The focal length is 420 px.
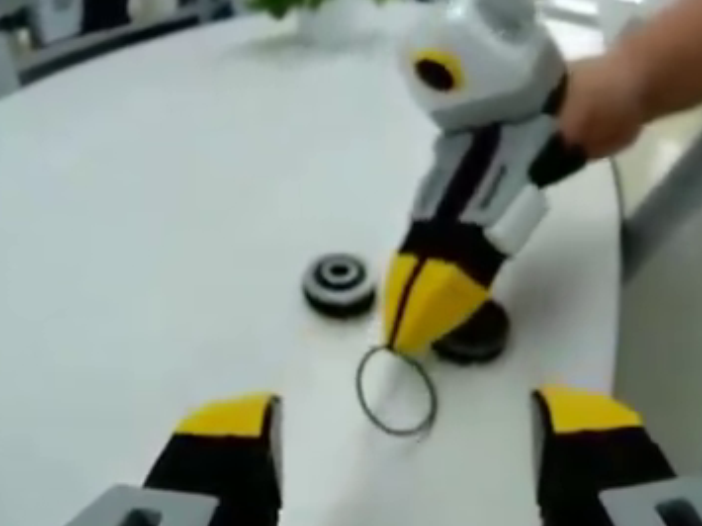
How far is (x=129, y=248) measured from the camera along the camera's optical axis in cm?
29.3

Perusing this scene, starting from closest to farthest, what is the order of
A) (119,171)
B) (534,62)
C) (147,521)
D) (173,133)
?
(147,521) < (534,62) < (119,171) < (173,133)

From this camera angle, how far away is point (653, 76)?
0.616 feet

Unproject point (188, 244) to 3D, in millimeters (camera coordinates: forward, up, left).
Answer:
(297, 11, 121)

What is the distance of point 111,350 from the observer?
219 millimetres

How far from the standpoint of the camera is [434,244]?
207 millimetres

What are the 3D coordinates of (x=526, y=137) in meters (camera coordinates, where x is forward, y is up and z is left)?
(0.182, 0.059, -0.084)

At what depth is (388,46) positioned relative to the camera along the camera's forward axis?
81.1 cm

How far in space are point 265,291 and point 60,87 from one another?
2.646 feet

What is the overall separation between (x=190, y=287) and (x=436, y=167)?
173 mm

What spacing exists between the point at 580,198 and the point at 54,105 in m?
0.830

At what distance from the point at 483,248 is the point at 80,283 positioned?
0.269m

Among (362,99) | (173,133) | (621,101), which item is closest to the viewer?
(621,101)

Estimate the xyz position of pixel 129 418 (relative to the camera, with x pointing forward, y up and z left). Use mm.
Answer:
(188, -84, 116)

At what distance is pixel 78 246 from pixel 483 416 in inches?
12.42

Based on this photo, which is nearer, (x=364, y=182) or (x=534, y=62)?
(x=534, y=62)

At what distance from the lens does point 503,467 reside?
0.169 m

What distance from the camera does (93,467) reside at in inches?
6.41

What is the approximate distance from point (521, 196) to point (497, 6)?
9.0 cm

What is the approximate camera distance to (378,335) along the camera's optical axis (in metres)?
0.234

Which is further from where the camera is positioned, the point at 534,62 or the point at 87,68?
the point at 87,68

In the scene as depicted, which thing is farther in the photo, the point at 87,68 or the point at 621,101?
the point at 87,68

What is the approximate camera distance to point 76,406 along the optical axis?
0.617 ft
